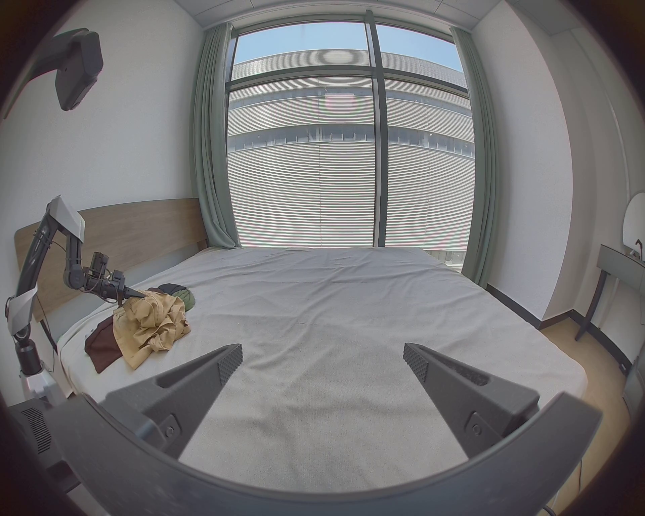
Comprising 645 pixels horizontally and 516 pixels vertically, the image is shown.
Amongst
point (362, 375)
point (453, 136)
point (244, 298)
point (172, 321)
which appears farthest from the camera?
point (453, 136)

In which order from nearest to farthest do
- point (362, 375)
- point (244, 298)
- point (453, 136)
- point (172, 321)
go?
point (362, 375) → point (172, 321) → point (244, 298) → point (453, 136)

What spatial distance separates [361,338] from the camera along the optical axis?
0.456 meters

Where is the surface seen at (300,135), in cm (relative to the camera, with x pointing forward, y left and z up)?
(131.9, 19.0, 107.2)

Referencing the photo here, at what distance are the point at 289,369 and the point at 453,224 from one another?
5.688 ft

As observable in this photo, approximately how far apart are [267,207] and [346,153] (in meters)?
0.844

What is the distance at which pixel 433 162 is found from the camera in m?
1.235

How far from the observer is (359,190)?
57.65 inches

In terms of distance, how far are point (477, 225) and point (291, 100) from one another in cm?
201.0

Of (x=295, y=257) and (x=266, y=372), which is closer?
(x=266, y=372)

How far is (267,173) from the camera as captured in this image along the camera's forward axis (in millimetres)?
1410

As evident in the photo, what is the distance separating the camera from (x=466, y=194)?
126.8 centimetres

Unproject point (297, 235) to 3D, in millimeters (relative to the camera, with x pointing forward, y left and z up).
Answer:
(1571, 226, 211)

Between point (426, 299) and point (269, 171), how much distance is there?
1503mm

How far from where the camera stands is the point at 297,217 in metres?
1.526

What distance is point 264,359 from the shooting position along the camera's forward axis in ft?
1.291

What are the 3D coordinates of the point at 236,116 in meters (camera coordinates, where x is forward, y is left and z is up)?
(1.246, 0.803, 1.334)

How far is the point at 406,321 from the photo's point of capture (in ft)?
1.673

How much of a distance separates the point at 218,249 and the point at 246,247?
9.60 inches

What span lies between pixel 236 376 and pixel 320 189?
1.440 meters

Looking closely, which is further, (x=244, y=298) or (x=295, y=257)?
(x=295, y=257)

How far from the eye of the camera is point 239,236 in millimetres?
1555

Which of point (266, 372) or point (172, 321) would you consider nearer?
point (266, 372)
